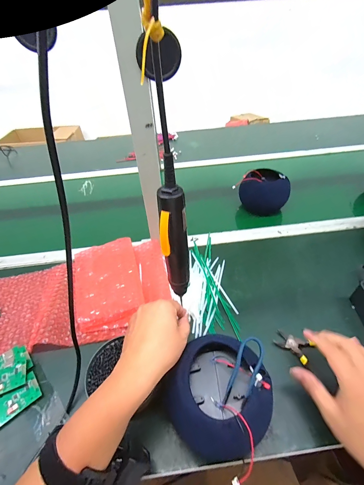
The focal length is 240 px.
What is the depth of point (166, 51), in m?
0.332
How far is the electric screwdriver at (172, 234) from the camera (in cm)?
29.9
